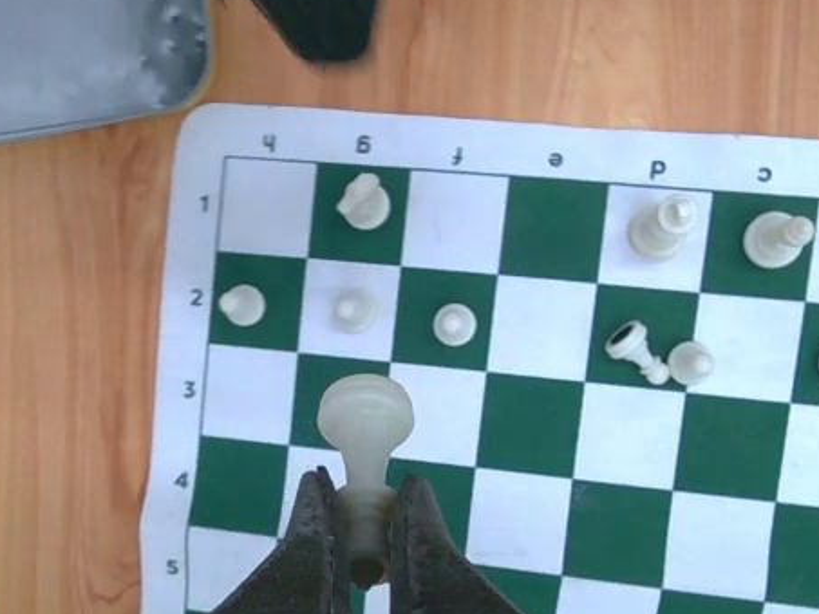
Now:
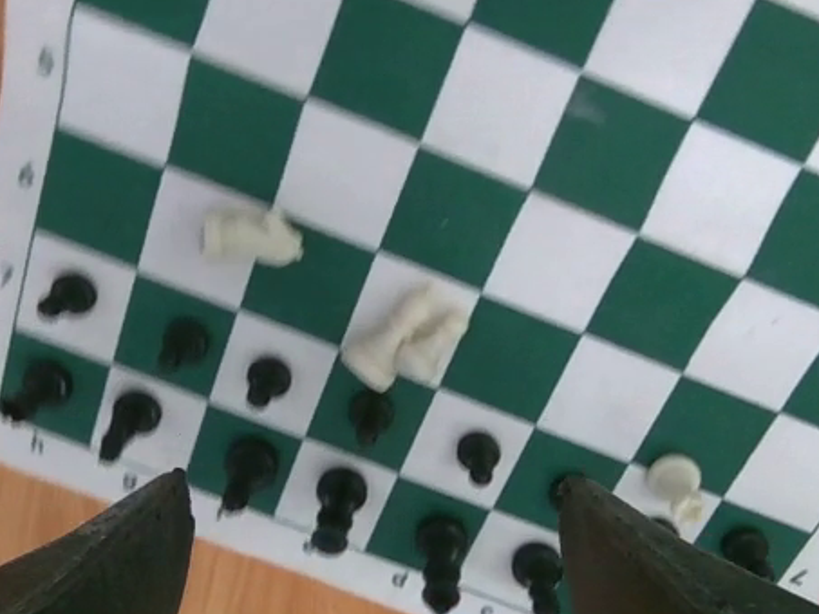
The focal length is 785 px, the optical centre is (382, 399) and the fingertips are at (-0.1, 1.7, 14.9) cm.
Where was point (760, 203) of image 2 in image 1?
[753, 539]
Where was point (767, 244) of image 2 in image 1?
[774, 569]
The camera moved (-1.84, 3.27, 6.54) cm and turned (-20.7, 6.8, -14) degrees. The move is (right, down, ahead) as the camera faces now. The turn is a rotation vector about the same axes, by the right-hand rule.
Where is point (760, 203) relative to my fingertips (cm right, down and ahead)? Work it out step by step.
Match in image 1: (753, 539)
Lens distortion: small
With the camera's turn undone = (753, 539) rotated by (20.7, -6.8, 14) degrees = (632, 325)
Shift in x = 632 − 760 = -128 px
Pixels from centre = 632 − 382 = 250 px
Depth = (focal length × move right − pixels from centre × move ahead) ÷ shift = (785 × (-1.84) − 250 × 6.54) ÷ (-128) = (-1444.4 − 1635) ÷ (-128) = -3079.4 ÷ (-128) = 24.1 cm
Right of the camera = (x − centre x) × depth ÷ focal length = (760 − 382) × 24.1 ÷ 785 = 11.6 cm
Down from the camera = (y − centre y) × depth ÷ focal length = (203 − 399) × 24.1 ÷ 785 = -6.0 cm
From the fingertips = (right, down, depth) − fingertips = (11.6, -6.0, 24.1) − (-0.1, 1.7, 14.9) = (11.7, -7.7, 9.2) cm
Would closing now pinch that exact spot? no
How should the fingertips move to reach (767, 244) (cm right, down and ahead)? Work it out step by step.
Match in image 1: (774, 569)
Lens distortion: small
With the camera's turn undone = (774, 569) rotated by (20.7, -6.8, 14) degrees = (639, 356)
Shift in x = 639 − 767 = -128 px
Pixels from centre = 639 − 382 = 257 px
Depth = (focal length × move right − pixels from centre × move ahead) ÷ shift = (785 × (-1.84) − 257 × 6.54) ÷ (-128) = (-1444.4 − 1680.78) ÷ (-128) = -3125.18 ÷ (-128) = 24.4 cm
Right of the camera ≈ 12.1 cm
Down from the camera ≈ -4.9 cm
From the fingertips = (right, down, depth) − fingertips = (12.1, -4.9, 24.4) − (-0.1, 1.7, 14.9) = (12.2, -6.6, 9.5) cm
Would closing now pinch that exact spot? no
